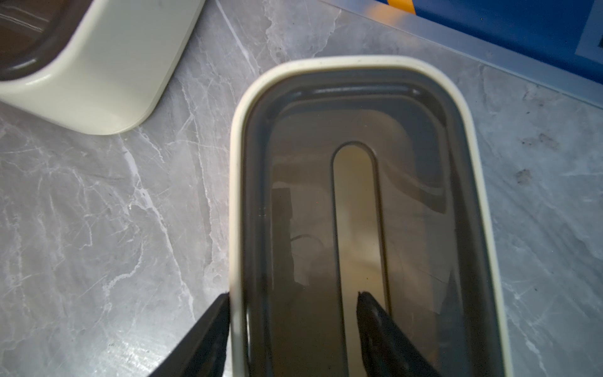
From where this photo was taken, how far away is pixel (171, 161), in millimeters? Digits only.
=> 166
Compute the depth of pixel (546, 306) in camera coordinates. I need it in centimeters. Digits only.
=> 16.0
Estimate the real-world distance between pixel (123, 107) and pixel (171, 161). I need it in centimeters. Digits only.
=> 4.3
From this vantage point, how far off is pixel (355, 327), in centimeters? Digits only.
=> 9.1
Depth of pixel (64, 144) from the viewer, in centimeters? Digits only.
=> 16.6
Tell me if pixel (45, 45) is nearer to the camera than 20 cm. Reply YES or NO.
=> YES
